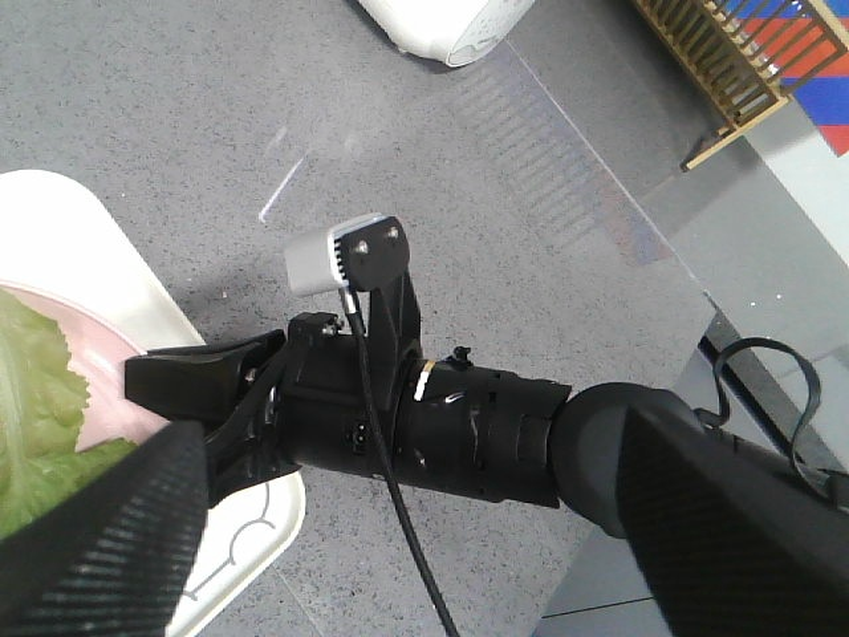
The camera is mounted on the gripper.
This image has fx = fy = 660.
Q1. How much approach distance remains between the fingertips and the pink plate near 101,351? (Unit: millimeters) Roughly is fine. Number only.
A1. 197

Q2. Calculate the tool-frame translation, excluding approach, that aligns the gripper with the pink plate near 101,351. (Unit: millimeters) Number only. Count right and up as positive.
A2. (-150, -77)

